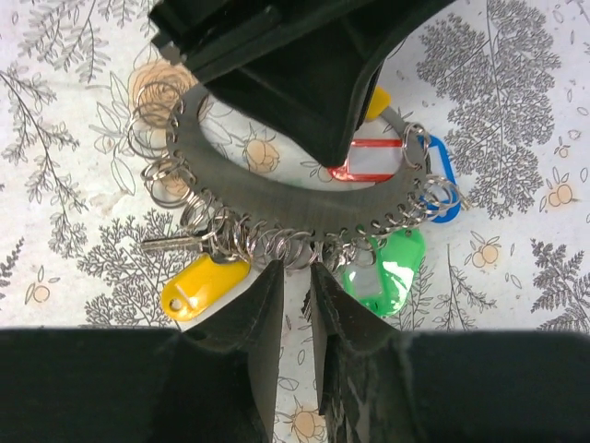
the yellow tag near (x=206, y=281) long side ... 3.8 cm
the yellow tag near (x=206, y=281) span across ... 2.2 cm
real distance the green tag near (x=382, y=285) to the yellow tag near (x=206, y=281) ... 8.9 cm
